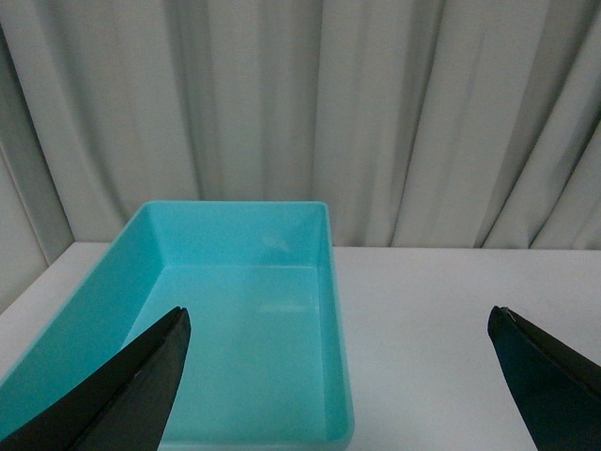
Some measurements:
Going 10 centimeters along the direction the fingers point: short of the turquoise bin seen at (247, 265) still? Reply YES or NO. YES
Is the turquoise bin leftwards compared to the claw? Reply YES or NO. YES
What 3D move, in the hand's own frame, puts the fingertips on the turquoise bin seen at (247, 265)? left by 8.3 centimeters, down by 23.9 centimeters, forward by 36.0 centimeters
